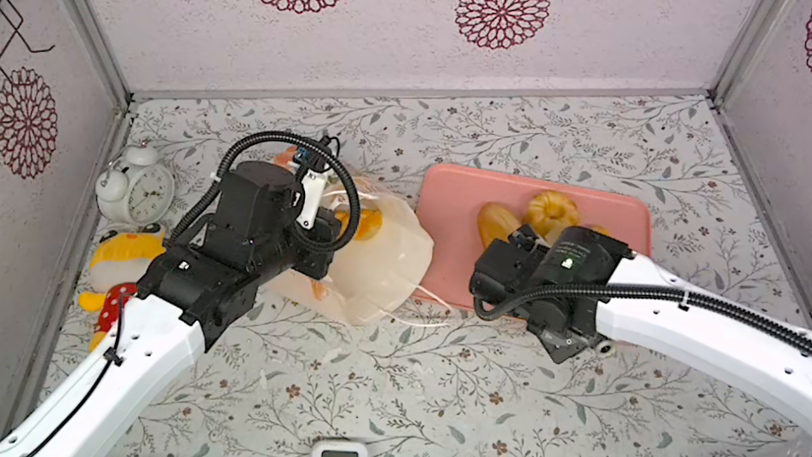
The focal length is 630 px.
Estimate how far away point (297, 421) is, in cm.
85.0
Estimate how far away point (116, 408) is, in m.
0.455
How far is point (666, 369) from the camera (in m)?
0.900
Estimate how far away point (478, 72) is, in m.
1.263
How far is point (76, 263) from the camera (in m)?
1.036
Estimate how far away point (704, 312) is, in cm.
48.6
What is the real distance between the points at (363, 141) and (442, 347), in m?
0.412
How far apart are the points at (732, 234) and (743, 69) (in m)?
0.356
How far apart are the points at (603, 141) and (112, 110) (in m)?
0.959
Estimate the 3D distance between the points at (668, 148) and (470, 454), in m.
0.661
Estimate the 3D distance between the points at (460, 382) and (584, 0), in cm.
69.1
